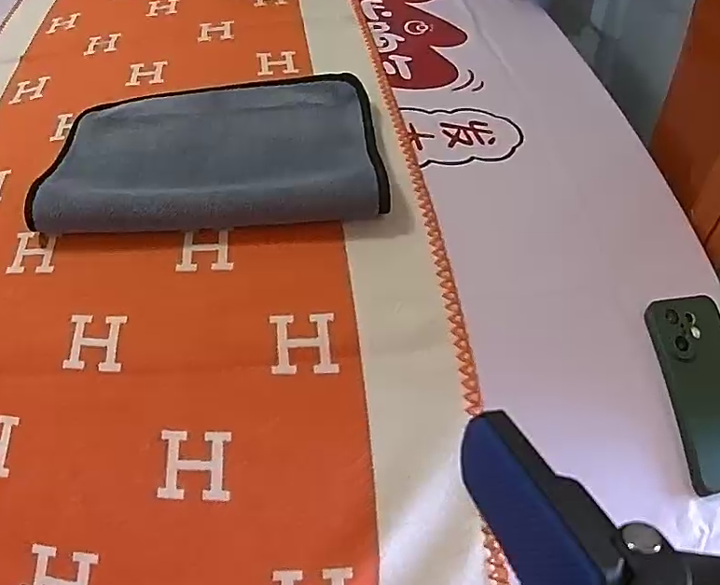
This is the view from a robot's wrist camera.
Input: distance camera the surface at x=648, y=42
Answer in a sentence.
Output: The surface at x=648, y=42 has a depth from the camera of 69.2 cm.
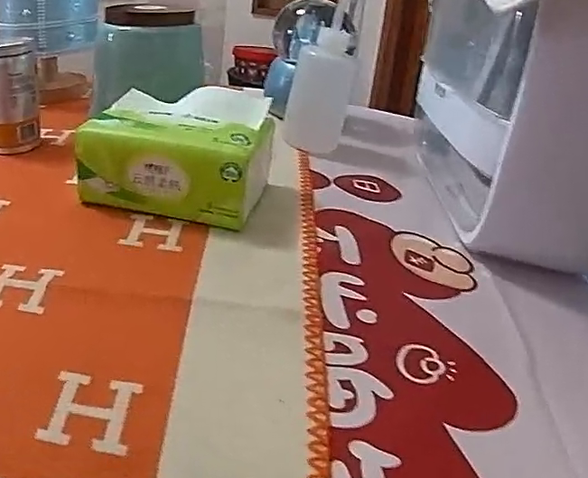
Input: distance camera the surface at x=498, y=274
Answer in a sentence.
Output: The surface at x=498, y=274 has a depth from the camera of 42.6 cm.
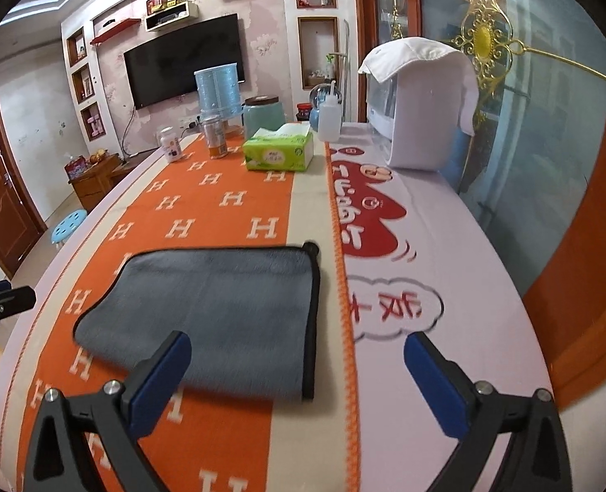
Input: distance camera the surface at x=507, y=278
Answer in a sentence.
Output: The surface at x=507, y=278 has a depth from the camera of 28.2 cm.
